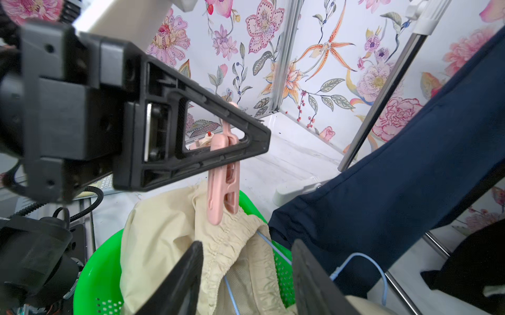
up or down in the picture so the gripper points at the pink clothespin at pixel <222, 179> Up.
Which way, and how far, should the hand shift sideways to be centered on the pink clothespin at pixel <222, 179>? 1.7 cm to the left.
